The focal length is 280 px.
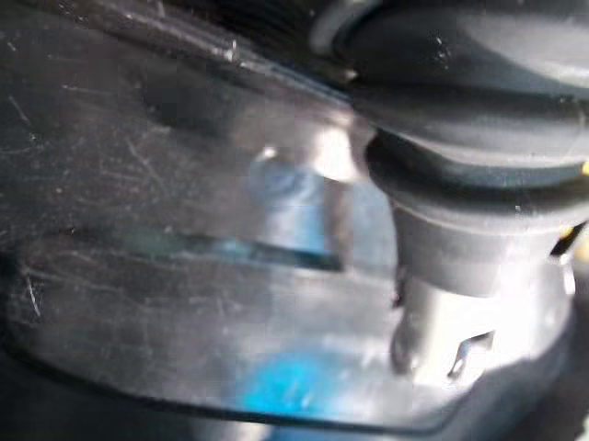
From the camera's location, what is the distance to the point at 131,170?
0.392 ft

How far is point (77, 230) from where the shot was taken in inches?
4.66

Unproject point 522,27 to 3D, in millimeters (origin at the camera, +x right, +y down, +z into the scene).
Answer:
(53, -49, 67)

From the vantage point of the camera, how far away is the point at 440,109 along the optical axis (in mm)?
51

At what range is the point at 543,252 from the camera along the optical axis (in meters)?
0.083

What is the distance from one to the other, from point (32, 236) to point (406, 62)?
14.6 centimetres

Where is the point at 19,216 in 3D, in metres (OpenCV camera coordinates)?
(-0.115, -0.005, 0.111)

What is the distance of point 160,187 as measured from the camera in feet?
0.402

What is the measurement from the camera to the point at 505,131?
0.048 meters

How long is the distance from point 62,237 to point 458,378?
0.182m

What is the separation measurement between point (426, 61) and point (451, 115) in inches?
0.50

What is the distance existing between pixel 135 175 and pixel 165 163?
0.042 feet

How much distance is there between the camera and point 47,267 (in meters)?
0.115

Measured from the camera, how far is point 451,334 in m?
0.110

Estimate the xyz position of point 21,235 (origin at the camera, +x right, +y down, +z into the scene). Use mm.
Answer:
(-114, 3, 110)

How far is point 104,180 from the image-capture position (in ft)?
0.398
